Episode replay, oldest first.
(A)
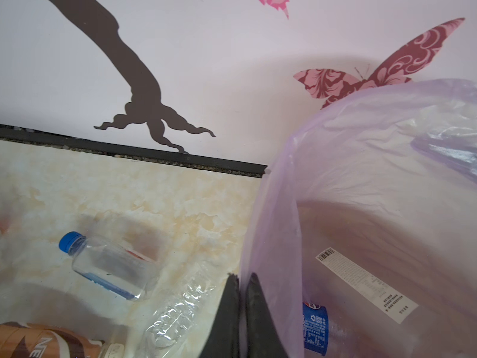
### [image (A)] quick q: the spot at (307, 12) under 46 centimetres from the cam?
yes

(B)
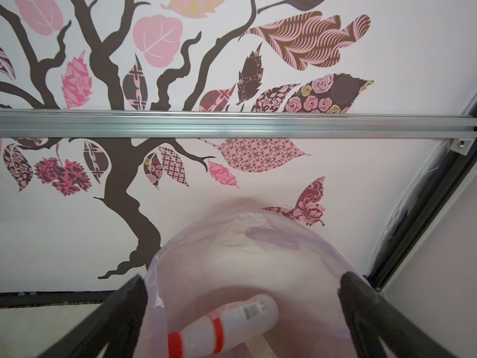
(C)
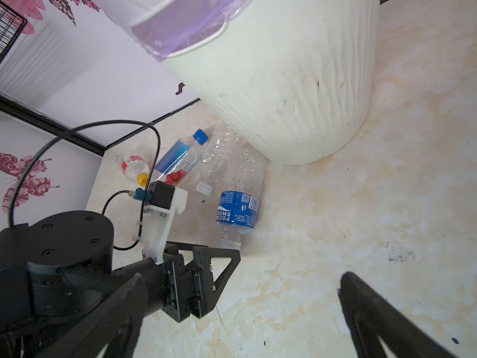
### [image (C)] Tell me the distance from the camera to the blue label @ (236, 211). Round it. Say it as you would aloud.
thirty-one centimetres

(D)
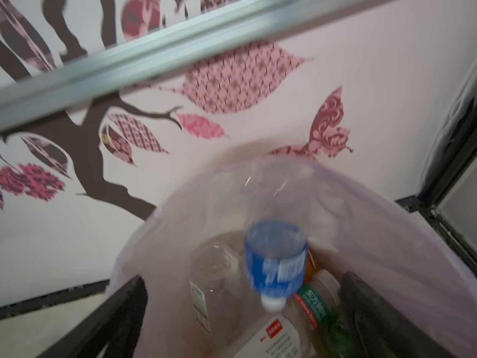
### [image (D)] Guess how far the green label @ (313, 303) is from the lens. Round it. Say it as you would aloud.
twenty-six centimetres

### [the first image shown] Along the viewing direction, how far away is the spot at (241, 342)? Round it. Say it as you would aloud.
seven centimetres

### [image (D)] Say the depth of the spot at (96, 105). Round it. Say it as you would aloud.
twenty-six centimetres

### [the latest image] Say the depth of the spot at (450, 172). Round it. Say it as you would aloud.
thirty-nine centimetres

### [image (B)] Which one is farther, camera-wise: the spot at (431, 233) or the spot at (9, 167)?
the spot at (431, 233)

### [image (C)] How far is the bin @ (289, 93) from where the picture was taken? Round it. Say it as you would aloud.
nineteen centimetres

